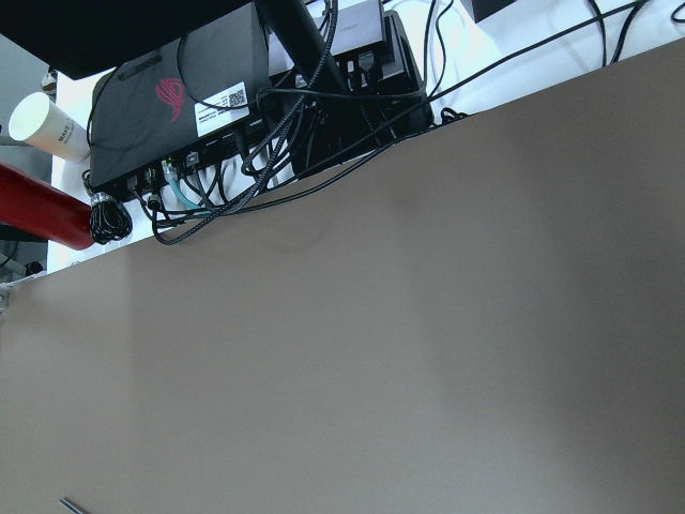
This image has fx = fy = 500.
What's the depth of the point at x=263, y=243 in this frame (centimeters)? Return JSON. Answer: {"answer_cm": 48.6}
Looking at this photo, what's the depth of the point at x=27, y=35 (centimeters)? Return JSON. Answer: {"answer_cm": 46.4}
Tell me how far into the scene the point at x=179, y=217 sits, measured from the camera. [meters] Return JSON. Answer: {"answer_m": 0.538}
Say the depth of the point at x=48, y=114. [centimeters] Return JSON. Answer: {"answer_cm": 65.0}
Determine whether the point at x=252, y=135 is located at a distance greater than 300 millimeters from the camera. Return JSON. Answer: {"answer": true}
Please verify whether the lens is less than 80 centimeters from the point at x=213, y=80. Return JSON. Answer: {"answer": true}
